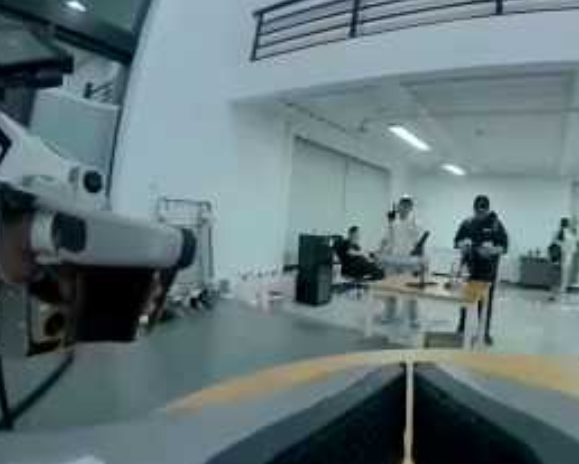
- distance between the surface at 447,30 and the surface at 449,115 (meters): 1.52
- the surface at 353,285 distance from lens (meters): 5.49
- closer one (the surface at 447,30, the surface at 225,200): surface at 447,30
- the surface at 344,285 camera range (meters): 5.45
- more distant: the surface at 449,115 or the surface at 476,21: surface at 449,115
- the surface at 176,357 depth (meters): 2.34
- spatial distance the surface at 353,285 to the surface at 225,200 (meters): 2.61
